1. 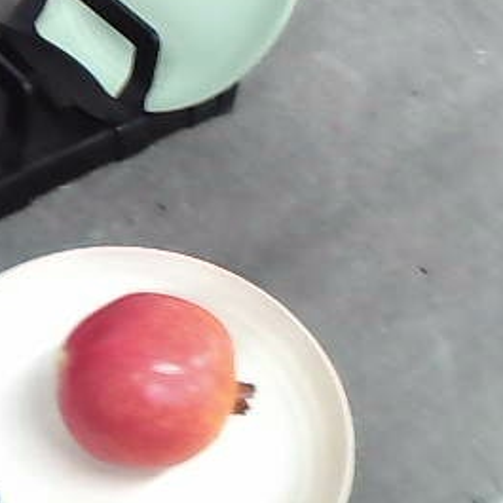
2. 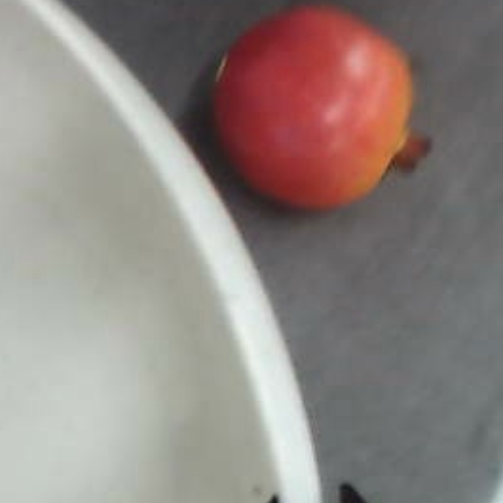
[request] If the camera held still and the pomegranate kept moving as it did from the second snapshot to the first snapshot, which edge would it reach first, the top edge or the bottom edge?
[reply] the bottom edge
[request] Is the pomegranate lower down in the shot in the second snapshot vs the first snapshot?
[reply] no
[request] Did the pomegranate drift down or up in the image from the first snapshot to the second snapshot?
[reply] up
